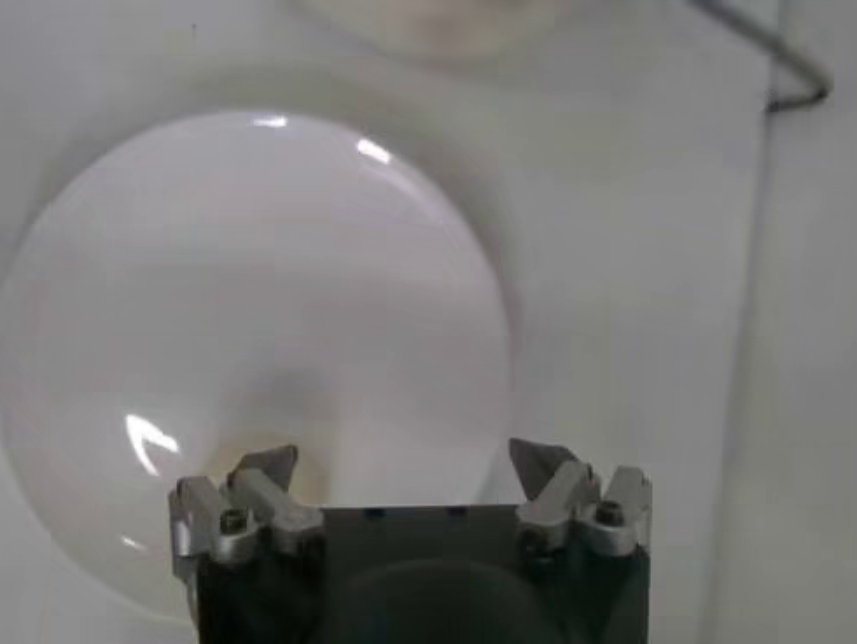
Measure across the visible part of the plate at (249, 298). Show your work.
Actual size ≈ 31.0 cm
Edges: (4, 441), (477, 249)
Size in the image = sqrt((477 - 4)^2 + (441 - 249)^2) = 510 px
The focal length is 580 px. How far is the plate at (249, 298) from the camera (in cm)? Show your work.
Distance = focal length * actual size / size in the image = 580 * 31.0 / 510 = 35.3 cm
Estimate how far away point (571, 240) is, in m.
0.42
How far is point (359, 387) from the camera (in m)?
0.39
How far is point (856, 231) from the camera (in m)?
0.37
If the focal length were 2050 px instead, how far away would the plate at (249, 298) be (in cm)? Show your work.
Distance = focal length * actual size / size in the image = 2050 * 31.0 / 510 = 124.6 cm
